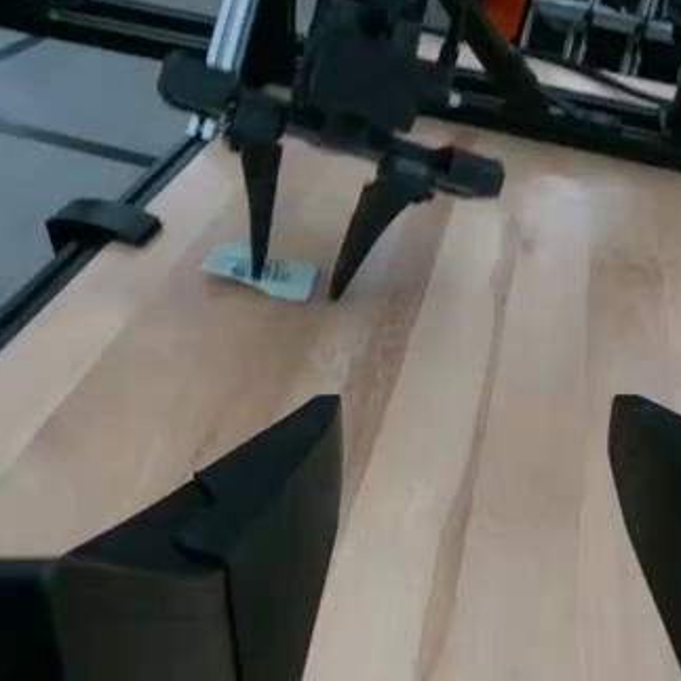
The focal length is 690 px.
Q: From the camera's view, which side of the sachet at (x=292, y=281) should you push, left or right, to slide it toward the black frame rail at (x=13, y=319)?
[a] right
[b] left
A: a
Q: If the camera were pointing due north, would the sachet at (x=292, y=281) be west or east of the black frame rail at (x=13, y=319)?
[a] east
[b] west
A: a
